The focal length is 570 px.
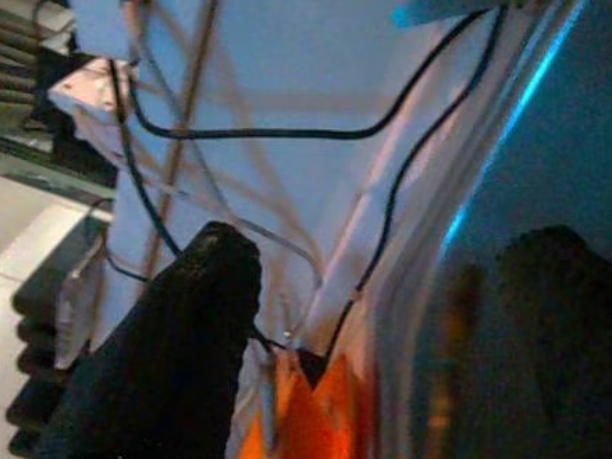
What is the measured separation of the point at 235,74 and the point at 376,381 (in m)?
0.254

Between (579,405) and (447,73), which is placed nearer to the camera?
(579,405)

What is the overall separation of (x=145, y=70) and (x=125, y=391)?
0.379 m

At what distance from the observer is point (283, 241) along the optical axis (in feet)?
1.669

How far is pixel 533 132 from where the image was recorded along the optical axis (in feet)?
1.062

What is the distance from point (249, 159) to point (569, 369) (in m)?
0.412

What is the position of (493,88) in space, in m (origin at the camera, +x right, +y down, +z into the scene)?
(0.122, -0.092, 0.351)

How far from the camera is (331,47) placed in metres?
0.398

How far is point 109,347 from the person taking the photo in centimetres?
7.1

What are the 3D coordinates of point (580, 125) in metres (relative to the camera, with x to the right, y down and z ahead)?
(0.162, -0.061, 0.314)

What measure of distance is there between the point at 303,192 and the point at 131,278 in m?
0.188

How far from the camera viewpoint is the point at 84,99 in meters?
0.448

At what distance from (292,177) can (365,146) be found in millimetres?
68

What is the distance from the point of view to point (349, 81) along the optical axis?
1.347 feet

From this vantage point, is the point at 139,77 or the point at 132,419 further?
the point at 139,77

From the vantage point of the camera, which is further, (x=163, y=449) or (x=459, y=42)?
(x=459, y=42)

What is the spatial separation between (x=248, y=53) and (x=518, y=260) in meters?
0.359

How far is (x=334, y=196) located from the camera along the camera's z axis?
1.576 feet

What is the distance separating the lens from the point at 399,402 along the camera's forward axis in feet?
1.142

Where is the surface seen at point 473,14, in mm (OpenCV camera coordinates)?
(112, -143, 359)

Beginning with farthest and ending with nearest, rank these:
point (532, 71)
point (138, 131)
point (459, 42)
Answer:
point (138, 131)
point (459, 42)
point (532, 71)

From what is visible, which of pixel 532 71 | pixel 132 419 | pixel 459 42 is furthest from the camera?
pixel 459 42

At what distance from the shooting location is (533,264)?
0.301 ft
